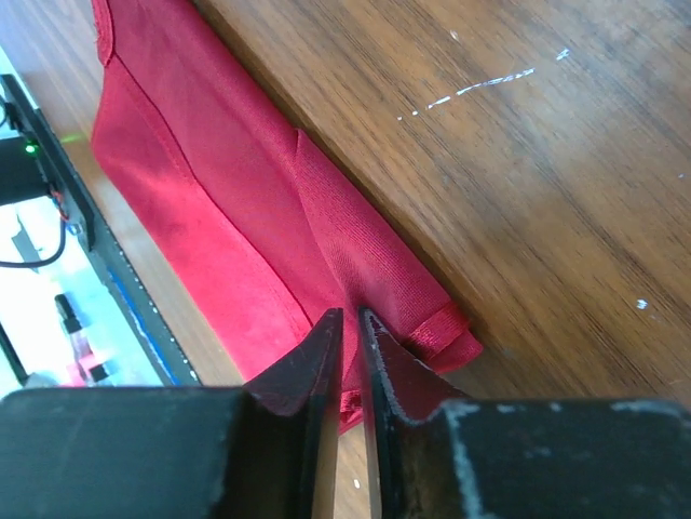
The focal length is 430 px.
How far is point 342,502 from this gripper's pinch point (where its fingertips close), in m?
0.145

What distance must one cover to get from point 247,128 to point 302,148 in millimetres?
31

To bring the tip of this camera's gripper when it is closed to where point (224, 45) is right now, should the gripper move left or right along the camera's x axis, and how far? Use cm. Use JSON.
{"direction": "left", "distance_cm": 4.7}

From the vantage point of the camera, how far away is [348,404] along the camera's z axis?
0.561ft

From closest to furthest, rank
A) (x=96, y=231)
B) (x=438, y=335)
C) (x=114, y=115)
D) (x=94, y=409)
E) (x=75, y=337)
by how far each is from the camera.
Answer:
(x=94, y=409) < (x=438, y=335) < (x=114, y=115) < (x=96, y=231) < (x=75, y=337)

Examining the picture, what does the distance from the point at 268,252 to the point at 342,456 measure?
111mm

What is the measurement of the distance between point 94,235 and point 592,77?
18.59 inches

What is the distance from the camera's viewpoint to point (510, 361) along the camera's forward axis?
11.7 cm

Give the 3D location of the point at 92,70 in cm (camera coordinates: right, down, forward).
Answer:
(-17.0, -12.7, 27.2)

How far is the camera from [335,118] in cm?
13.1

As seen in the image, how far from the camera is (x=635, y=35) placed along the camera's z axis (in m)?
0.072

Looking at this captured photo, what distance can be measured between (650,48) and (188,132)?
0.176m

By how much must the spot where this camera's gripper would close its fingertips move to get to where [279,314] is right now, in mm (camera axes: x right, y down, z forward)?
(-35, 6, 60)

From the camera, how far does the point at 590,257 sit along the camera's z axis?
0.300ft

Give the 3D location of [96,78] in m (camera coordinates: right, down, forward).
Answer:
(-0.166, -0.121, 0.271)

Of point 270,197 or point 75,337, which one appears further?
point 75,337

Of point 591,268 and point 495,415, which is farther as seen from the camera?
point 591,268

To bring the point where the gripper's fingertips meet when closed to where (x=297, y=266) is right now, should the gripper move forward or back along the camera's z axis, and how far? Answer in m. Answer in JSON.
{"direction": "forward", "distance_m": 0.026}

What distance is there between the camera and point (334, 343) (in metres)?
0.116

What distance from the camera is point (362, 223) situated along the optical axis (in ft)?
0.424

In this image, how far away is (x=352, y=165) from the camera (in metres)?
0.133

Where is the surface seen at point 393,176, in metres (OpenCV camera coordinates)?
(0.011, -0.026, 0.123)

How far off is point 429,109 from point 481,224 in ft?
0.104

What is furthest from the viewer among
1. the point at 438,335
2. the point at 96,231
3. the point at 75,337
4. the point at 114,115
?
the point at 75,337

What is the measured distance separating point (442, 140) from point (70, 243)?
605mm

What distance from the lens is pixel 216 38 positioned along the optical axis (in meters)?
0.157

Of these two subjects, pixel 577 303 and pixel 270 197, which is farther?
pixel 270 197
